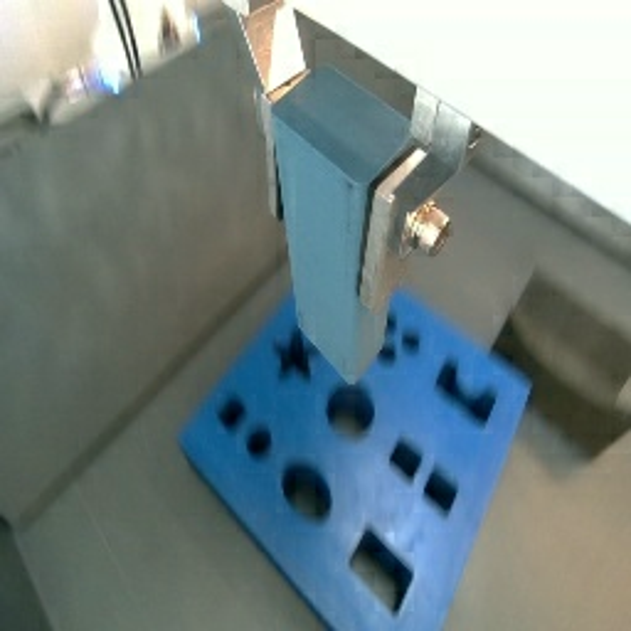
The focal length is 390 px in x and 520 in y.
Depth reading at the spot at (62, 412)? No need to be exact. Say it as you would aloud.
three hundred fifty-three millimetres

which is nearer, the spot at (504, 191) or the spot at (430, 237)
the spot at (430, 237)

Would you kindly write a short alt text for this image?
A gripper holding a rectangular block over a blue board with shaped cutouts.

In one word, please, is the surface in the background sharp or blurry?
Blurry

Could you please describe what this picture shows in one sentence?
A gripper with metal fingers holds a blue-grey rectangular block above a blue board with variously shaped holes, which lies on a grey surface beside a grey wall.

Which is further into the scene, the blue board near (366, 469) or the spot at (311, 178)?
the blue board near (366, 469)

